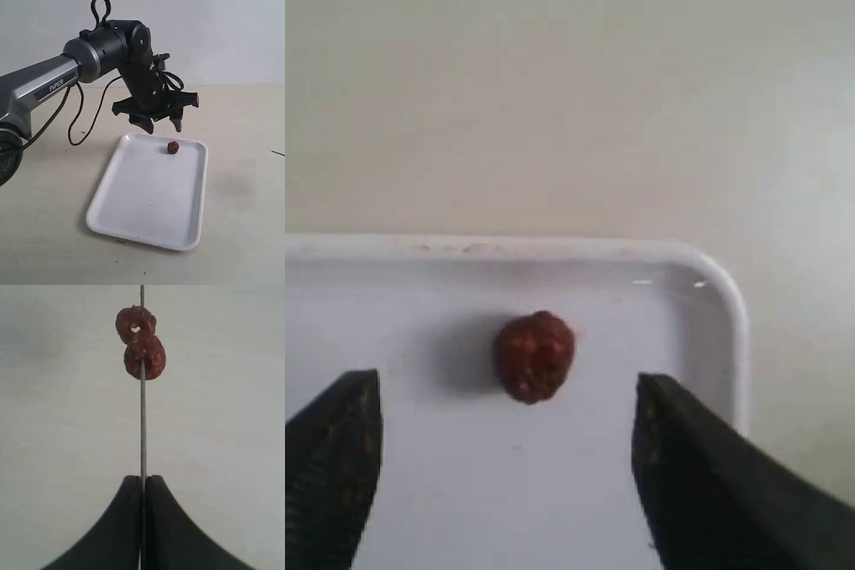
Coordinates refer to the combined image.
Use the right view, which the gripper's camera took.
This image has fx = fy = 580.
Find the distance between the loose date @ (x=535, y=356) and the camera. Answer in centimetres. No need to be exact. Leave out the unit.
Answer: 16
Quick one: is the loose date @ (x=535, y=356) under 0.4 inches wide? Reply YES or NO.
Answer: NO.
